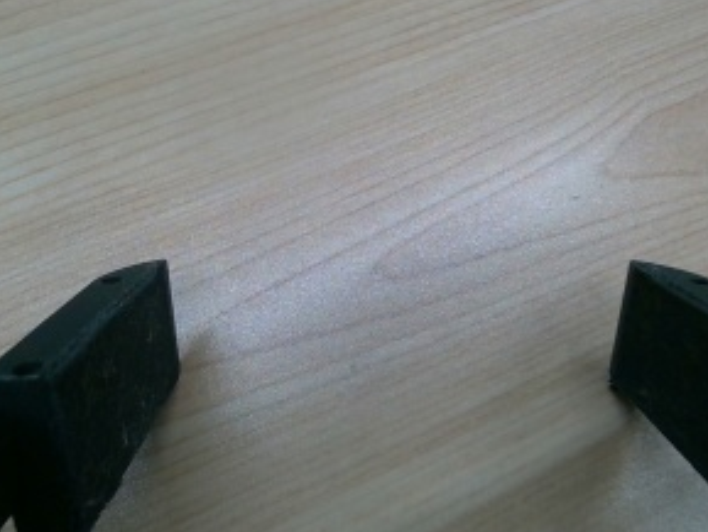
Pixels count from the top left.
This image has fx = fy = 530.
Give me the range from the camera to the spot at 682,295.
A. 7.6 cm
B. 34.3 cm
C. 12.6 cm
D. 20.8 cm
A.
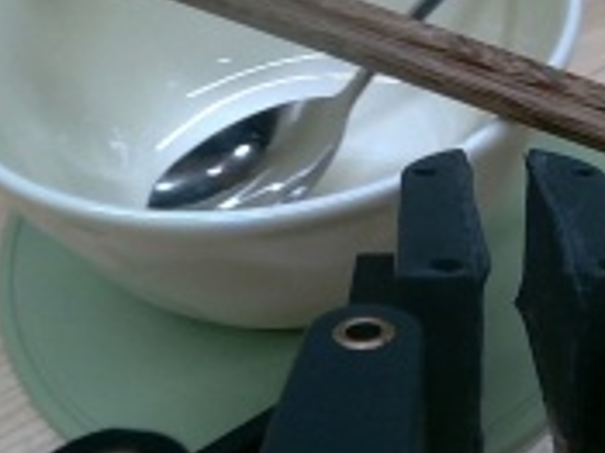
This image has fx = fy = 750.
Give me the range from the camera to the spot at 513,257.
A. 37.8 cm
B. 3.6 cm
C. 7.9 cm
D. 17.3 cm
D.
